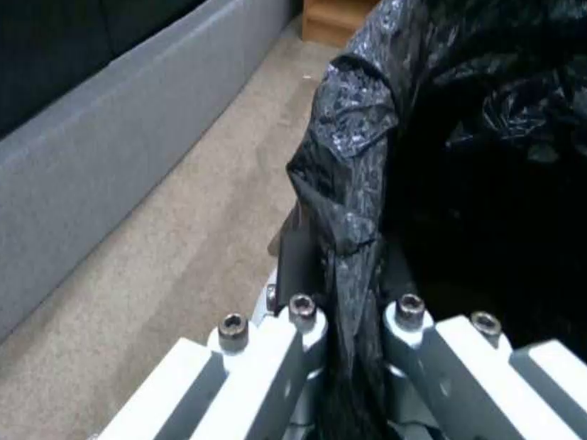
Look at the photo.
Question: What's the depth to the surface at <74, 171>? [inches]
Answer: 19.4 inches

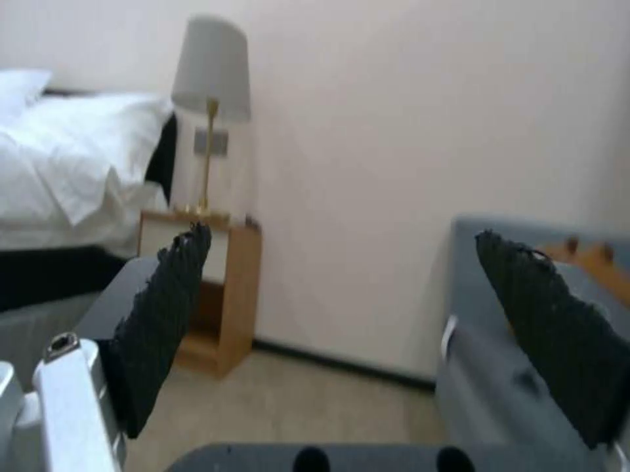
Question: What's the depth to the surface at <569, 192>? [inches]
Answer: 48.9 inches

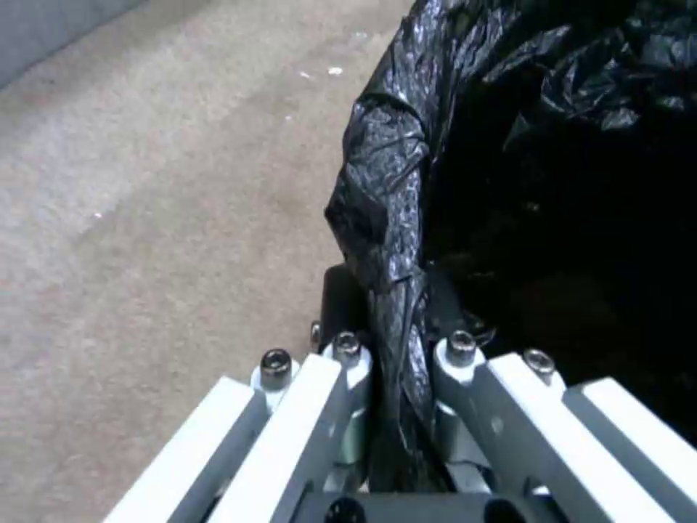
Question: What's the depth to the surface at <440, 376>? [inches]
Answer: 3.7 inches

